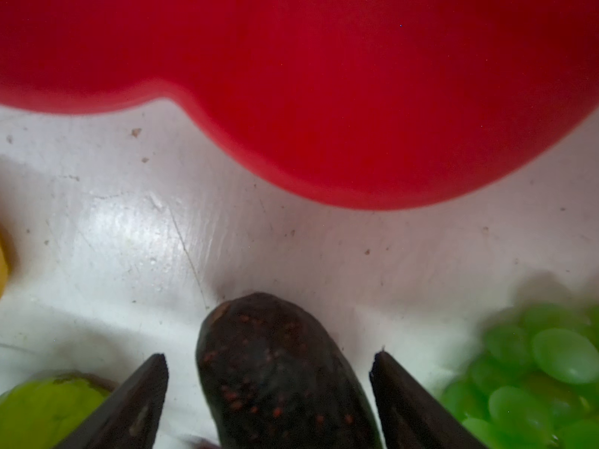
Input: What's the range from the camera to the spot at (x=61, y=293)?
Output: 10.2 cm.
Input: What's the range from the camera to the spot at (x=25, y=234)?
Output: 9.2 cm.
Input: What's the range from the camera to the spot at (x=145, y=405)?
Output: 7.2 cm.
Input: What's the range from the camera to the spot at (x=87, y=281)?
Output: 10.2 cm.
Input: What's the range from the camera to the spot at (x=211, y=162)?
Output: 9.4 cm.
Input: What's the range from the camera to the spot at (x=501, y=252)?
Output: 12.3 cm.
